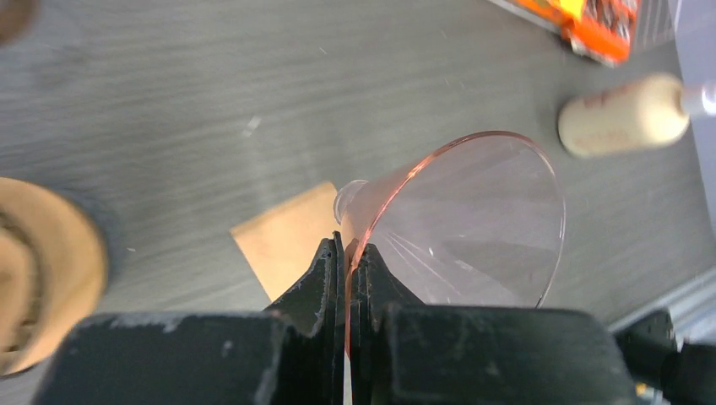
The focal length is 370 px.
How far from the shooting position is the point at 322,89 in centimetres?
38.9

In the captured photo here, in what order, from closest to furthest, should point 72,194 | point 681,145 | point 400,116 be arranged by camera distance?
point 72,194
point 400,116
point 681,145

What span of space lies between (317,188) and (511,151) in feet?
0.824

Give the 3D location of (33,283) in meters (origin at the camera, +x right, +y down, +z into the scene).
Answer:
(-0.150, 0.037, 0.167)

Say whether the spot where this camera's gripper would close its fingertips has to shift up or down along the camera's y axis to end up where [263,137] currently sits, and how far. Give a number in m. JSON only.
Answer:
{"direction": "up", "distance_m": 0.086}

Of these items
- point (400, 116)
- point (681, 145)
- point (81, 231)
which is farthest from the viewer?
point (681, 145)

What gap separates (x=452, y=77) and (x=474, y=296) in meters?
0.334

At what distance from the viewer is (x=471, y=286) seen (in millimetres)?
180

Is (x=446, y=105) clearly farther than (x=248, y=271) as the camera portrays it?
Yes

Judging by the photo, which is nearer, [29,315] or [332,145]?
[29,315]

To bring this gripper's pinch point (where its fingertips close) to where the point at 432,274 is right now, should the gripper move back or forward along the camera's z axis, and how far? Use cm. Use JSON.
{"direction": "forward", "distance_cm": 3.2}

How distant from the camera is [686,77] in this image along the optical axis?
23.42 inches

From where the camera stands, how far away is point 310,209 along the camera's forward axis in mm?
383

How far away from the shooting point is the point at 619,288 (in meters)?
0.529

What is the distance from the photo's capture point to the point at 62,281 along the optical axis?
224mm

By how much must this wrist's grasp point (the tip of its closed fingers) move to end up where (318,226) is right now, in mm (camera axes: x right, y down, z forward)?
(-38, 6, 235)

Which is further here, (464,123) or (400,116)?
(464,123)

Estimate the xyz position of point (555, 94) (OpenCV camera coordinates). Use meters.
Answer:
(0.271, -0.150, 0.495)

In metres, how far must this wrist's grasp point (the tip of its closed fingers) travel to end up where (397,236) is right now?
0.040

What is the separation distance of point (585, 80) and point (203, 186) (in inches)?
20.60

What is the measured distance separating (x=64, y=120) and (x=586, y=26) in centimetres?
58.9

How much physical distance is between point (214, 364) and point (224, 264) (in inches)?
13.71

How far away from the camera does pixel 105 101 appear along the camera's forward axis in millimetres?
324

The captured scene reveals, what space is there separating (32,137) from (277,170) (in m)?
0.206

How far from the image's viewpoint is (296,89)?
1.248 ft

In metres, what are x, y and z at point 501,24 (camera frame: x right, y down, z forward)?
(0.186, -0.231, 0.467)

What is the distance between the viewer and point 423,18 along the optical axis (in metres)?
0.430
